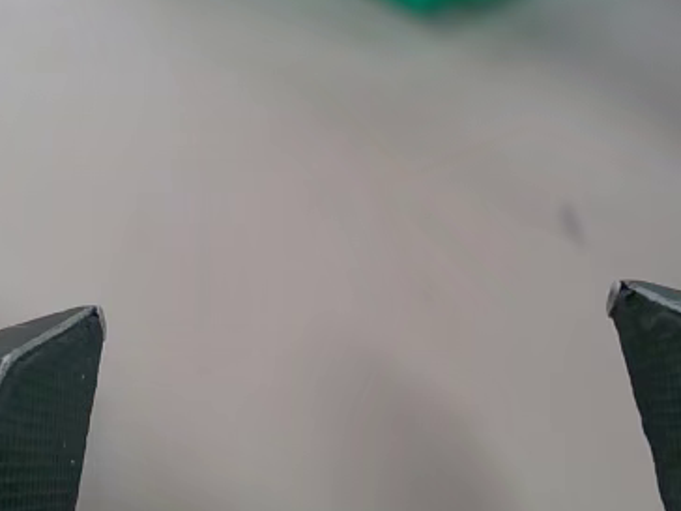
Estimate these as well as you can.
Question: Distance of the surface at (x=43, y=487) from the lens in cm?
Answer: 7.6 cm.

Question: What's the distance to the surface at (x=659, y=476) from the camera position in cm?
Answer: 9.1 cm.

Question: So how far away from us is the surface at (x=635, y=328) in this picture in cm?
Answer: 9.6 cm.

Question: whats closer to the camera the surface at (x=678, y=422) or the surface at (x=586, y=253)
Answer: The surface at (x=678, y=422).

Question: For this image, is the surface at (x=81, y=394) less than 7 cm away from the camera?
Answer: No.

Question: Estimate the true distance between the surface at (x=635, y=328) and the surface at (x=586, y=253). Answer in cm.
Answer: 10.2 cm.

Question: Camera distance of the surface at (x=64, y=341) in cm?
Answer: 8.4 cm.

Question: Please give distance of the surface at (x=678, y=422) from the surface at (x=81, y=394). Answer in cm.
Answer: 7.1 cm.

